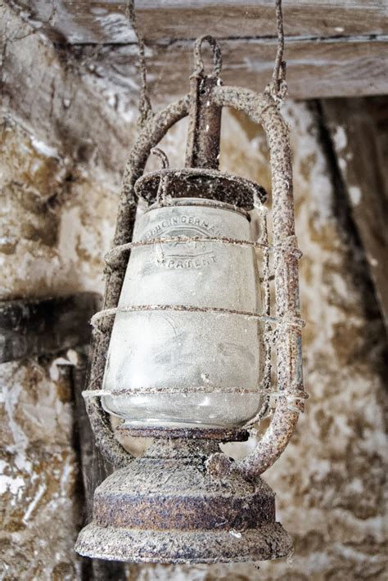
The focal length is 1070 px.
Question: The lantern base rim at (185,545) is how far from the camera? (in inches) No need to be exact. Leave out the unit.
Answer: 21

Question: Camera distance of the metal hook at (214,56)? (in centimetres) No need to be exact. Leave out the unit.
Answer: 65

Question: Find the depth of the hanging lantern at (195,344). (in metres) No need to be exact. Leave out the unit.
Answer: 0.57

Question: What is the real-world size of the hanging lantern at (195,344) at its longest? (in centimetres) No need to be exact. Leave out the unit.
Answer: 28

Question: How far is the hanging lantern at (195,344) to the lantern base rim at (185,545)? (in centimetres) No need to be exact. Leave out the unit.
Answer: 10

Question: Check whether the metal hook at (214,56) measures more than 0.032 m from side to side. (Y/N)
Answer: N

